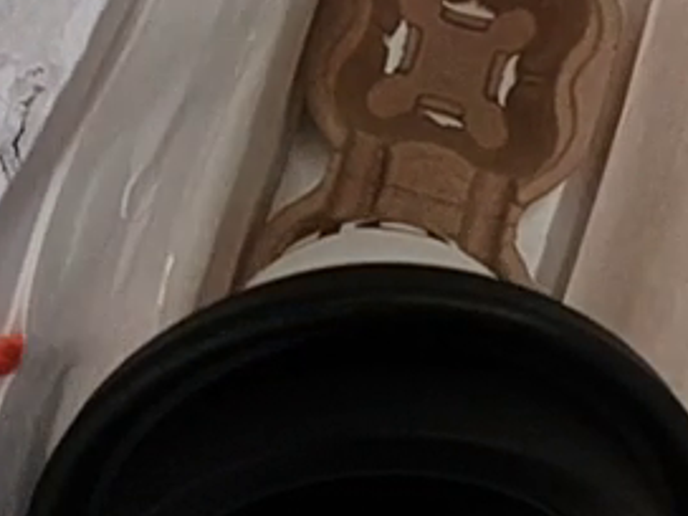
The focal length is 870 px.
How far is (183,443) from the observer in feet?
0.265

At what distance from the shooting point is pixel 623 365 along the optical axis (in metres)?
0.086

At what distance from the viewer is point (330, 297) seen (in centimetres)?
8.5

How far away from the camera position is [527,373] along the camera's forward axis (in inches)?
3.36

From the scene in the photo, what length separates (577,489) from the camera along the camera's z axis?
0.074 metres

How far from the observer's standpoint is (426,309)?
0.084 meters

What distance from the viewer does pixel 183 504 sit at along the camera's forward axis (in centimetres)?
7.5
